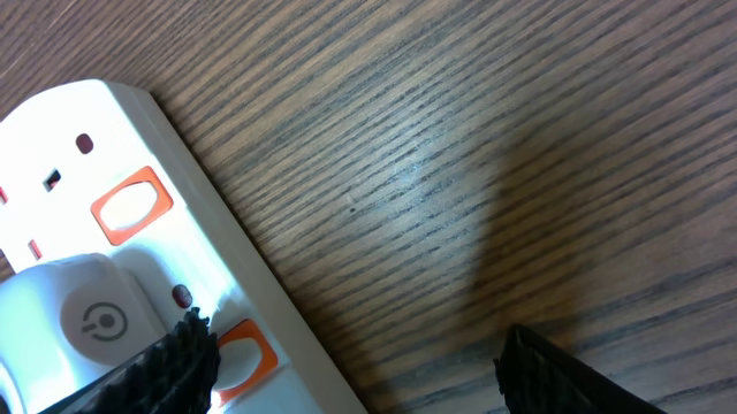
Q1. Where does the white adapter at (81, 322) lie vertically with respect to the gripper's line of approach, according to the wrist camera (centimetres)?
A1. Up by 1.6 centimeters.

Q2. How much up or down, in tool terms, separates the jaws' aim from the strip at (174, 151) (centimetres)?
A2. Up by 3.8 centimeters.

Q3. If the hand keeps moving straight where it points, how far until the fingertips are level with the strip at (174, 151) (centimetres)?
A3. About 4.2 centimeters.

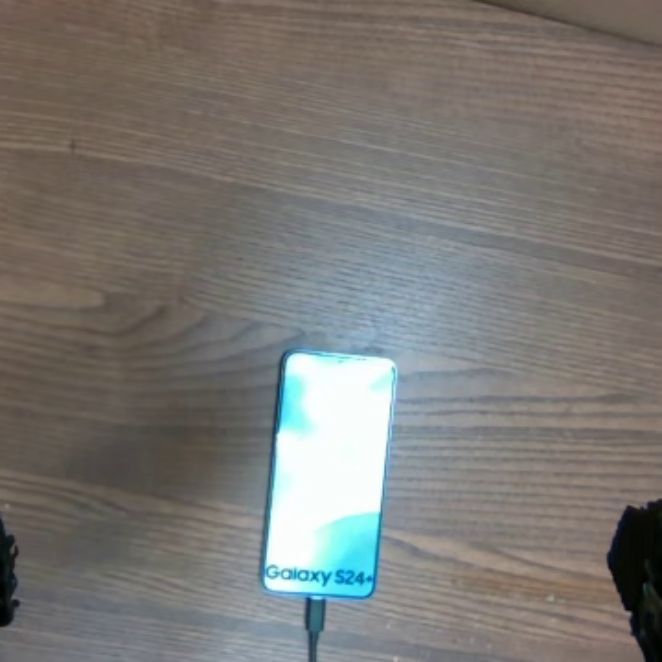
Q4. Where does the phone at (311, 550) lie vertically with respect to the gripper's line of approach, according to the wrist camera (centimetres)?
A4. Down by 22.6 centimeters.

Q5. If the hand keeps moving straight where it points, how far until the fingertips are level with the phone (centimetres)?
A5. About 21.5 centimeters.

